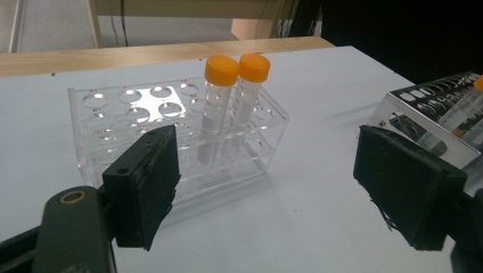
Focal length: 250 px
Planning a pinch grasp: is the orange cap near (222,65) narrower than the 4 cm finger gap? Format: JSON

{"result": true}

How far is the orange cap near (222,65) from me, looking through this camera in cm? Format: JSON

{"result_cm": 15.0}

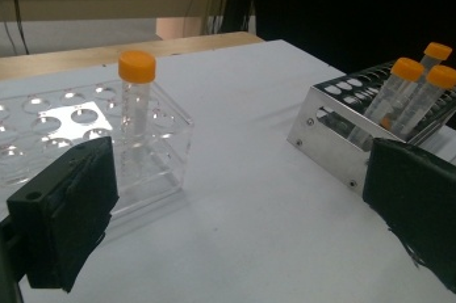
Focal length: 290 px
How far is the perforated metal rack near (338,99) from me, looking through this camera in cm? Format: JSON

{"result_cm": 28.1}

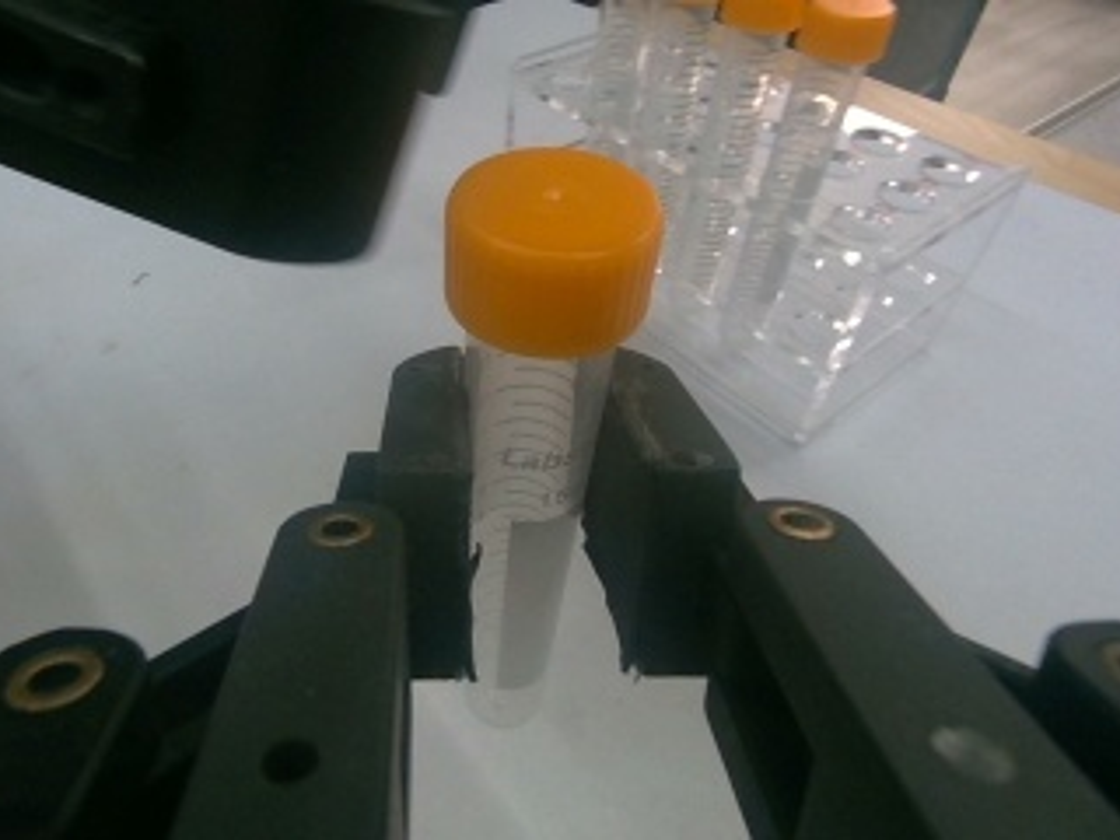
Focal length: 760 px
How far is the orange cap near (551,208) from me, looking through this camera in cm? Format: JSON

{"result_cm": 6.4}

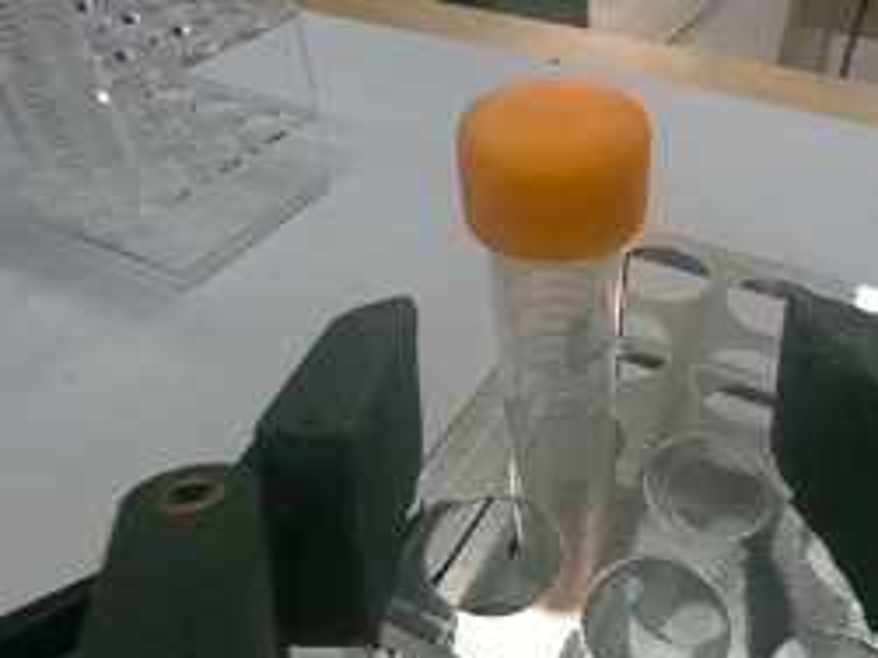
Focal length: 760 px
How far is the perforated metal rack near (547,649) from me, looking through this camera in cm? Format: JSON

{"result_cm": 9.6}

